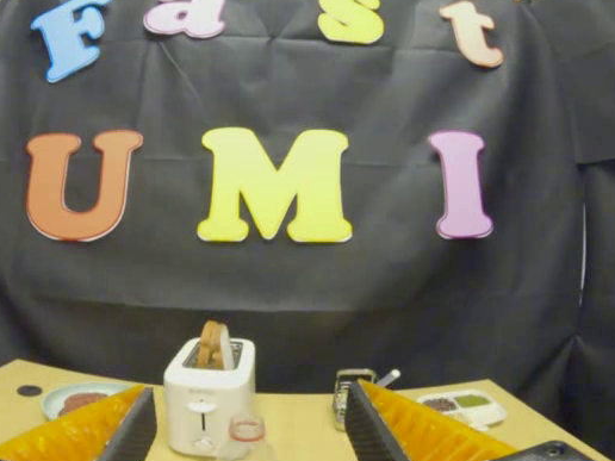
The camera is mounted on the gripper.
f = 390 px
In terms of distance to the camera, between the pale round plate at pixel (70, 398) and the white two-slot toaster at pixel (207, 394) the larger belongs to the pale round plate.
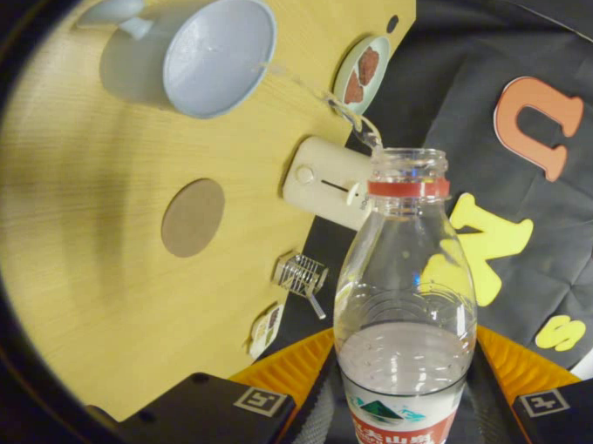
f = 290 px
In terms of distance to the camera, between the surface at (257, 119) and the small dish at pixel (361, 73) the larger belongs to the small dish at pixel (361, 73).
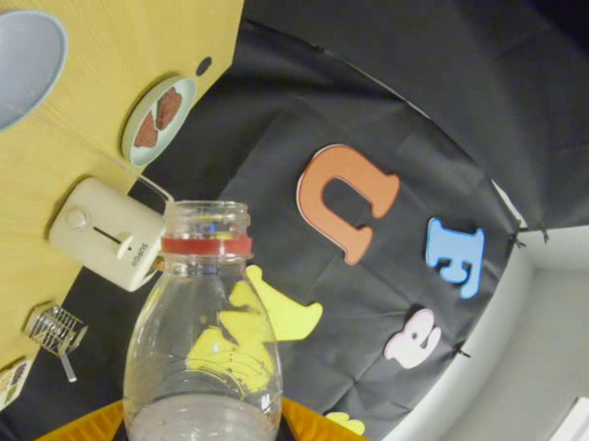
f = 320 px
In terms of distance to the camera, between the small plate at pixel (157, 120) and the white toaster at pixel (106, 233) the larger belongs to the small plate.
